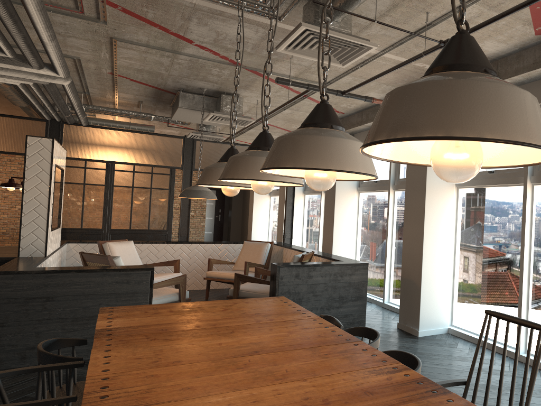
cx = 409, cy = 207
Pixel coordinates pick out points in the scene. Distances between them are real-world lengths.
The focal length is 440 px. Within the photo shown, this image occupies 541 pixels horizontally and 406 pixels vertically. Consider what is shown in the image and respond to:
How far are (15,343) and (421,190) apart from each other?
410 centimetres

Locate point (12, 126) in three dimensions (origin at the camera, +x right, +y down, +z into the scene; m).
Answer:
(-6.20, -1.26, 6.86)

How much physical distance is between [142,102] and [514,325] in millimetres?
6675

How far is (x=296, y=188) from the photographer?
10167mm

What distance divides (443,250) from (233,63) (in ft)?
10.9

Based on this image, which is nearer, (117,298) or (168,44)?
(117,298)

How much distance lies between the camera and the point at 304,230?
33.6 ft

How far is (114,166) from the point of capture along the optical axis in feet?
27.7

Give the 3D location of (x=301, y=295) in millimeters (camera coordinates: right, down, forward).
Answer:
(-1257, 1019, 5105)

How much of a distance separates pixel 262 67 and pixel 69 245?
4.34 metres

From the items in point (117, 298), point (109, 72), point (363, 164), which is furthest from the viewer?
point (109, 72)

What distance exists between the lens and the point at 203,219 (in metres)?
12.7

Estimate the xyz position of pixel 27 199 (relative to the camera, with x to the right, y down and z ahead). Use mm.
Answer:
(-4047, -83, 4654)

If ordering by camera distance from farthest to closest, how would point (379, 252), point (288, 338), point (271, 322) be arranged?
point (379, 252) → point (271, 322) → point (288, 338)

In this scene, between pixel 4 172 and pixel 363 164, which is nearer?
pixel 363 164

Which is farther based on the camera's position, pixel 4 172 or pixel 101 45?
pixel 4 172

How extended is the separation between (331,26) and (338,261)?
3070mm

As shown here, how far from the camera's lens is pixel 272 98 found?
6517mm

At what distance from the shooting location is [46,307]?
3.84 metres

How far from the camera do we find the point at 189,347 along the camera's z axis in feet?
6.69

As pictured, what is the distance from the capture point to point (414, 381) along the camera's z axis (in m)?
1.74

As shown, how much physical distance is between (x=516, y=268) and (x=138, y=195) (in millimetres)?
7653

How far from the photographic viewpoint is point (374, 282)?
24.2ft
